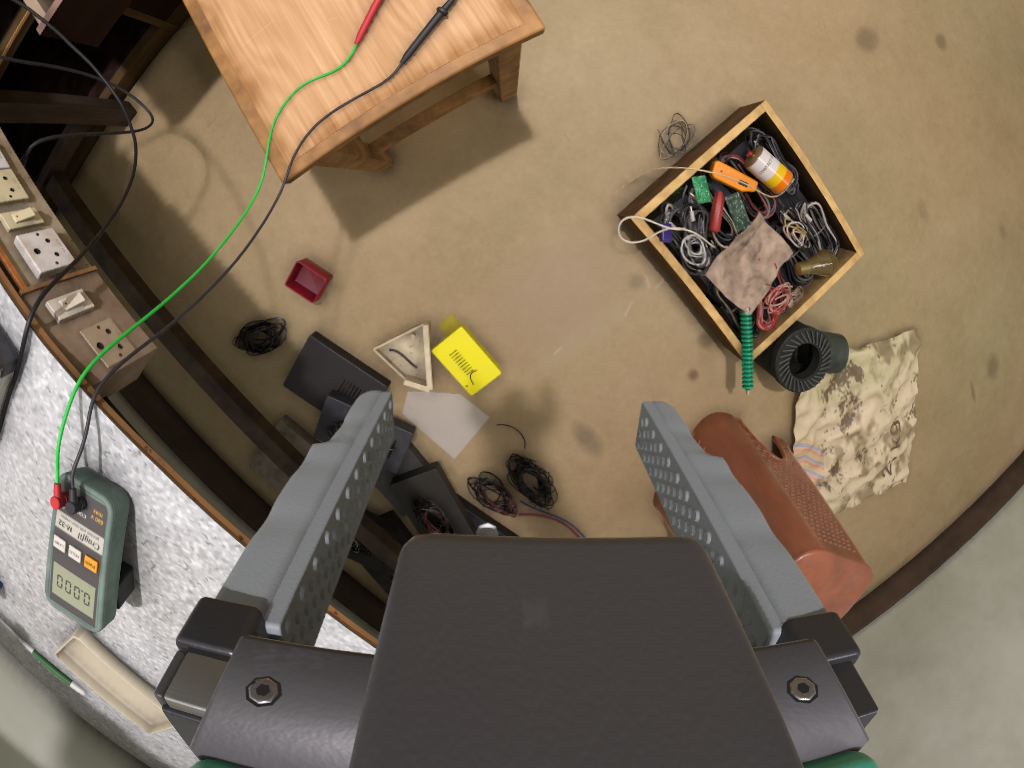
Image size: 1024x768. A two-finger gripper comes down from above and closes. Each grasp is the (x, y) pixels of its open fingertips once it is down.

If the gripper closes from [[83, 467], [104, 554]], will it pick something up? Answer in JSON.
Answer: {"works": false, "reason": "too_narrow"}

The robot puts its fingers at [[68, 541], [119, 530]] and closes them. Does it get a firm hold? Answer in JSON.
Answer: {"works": false, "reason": "too_narrow"}

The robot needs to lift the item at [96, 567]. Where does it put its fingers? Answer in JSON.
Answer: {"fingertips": [[58, 488], [133, 535]]}

